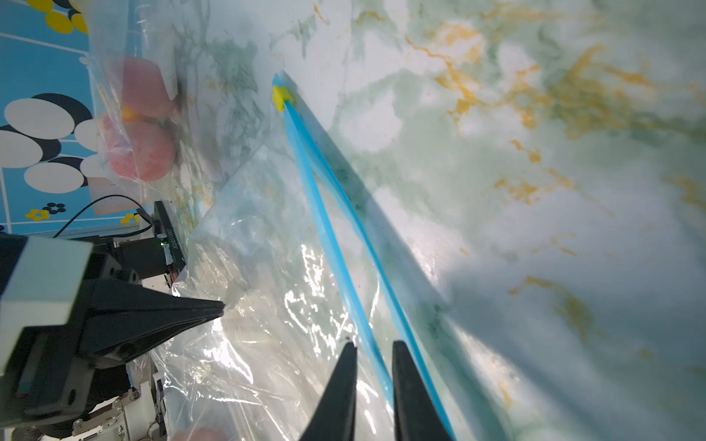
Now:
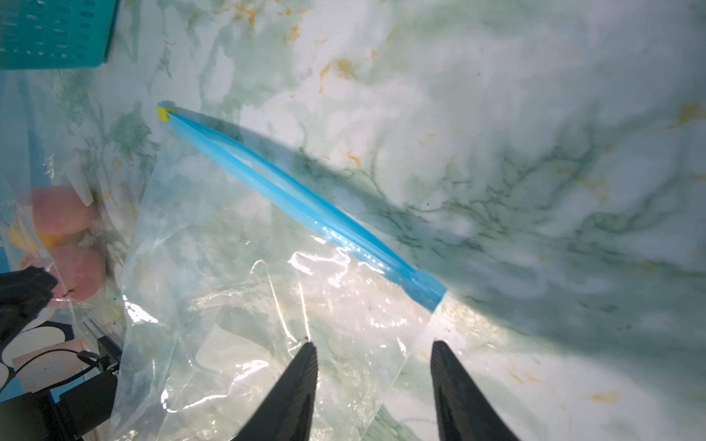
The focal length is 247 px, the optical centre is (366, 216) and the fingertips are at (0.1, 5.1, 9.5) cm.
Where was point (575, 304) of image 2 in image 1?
out of view
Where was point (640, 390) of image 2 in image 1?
out of view
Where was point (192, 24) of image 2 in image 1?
[363, 21]
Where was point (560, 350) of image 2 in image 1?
out of view
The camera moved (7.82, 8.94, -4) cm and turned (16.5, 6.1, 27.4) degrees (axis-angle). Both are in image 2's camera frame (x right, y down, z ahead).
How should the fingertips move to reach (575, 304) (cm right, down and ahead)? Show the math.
Match in image 1: out of view, so can't triangulate
Estimated depth ~ 9.7 cm
Right of the camera ~ 8.2 cm
Down from the camera ~ 3.3 cm
Offset = (right, down, depth) - fingertips = (8.2, 3.3, 9.7) - (0.1, 5.1, 9.5) = (8.1, -1.8, 0.2) cm
Between the fingers? no
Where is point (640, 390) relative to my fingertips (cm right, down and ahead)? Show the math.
Match in image 1: out of view, so can't triangulate
Estimated depth ~ 9.2 cm
Right of the camera ~ 10.2 cm
Down from the camera ~ 6.1 cm
Offset = (right, down, depth) - fingertips = (10.2, 6.1, 9.2) - (0.1, 5.1, 9.5) = (10.1, 1.0, -0.3) cm
Between the fingers? no
